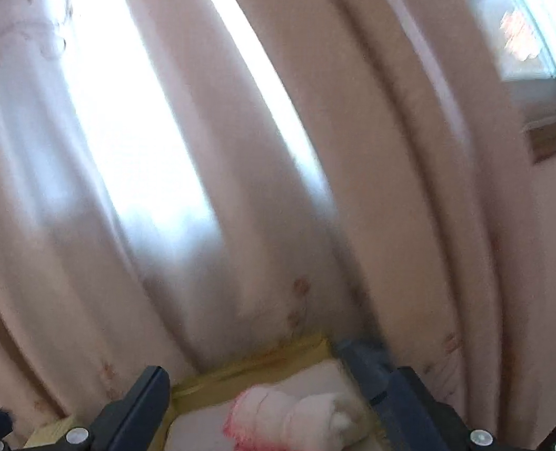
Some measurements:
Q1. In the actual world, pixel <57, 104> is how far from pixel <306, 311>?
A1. distance from pixel <57, 104> to pixel <306, 311> is roughly 35.3 cm

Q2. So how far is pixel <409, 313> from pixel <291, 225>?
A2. The distance of pixel <409, 313> from pixel <291, 225> is about 14.0 cm.

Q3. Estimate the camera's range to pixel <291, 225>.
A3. In this image, the depth of pixel <291, 225> is roughly 31.3 cm.

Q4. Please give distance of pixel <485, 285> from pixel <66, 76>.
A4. From pixel <485, 285> to pixel <66, 76> it is 45.7 cm.

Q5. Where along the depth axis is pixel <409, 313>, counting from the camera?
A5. Pixel <409, 313> lies at roughly 22.4 cm from the camera.

